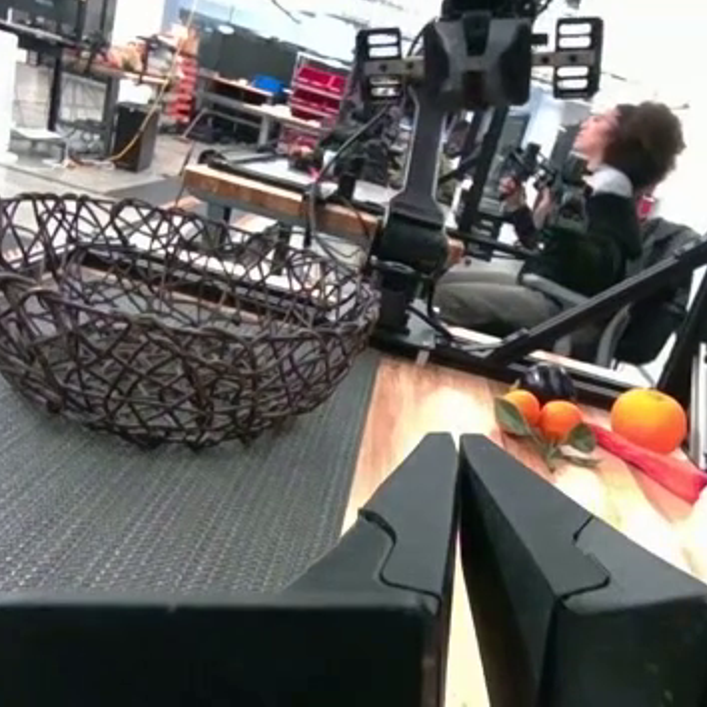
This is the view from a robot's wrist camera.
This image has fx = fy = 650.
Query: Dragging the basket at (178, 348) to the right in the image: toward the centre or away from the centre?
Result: toward the centre
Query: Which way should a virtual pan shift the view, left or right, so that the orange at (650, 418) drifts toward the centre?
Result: right
